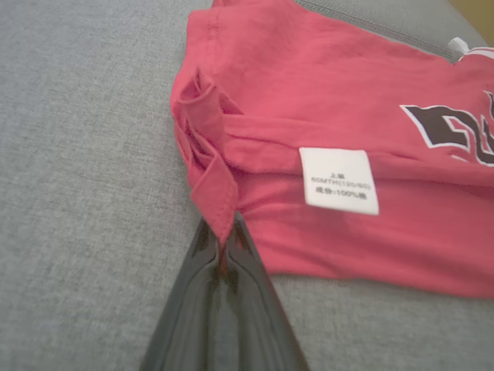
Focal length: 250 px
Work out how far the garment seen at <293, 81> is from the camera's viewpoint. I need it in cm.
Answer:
About 15cm.
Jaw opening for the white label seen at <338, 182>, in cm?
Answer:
3cm
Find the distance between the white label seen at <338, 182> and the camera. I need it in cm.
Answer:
Approximately 9cm.
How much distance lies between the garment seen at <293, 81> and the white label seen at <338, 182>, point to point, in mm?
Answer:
My estimate is 84mm.
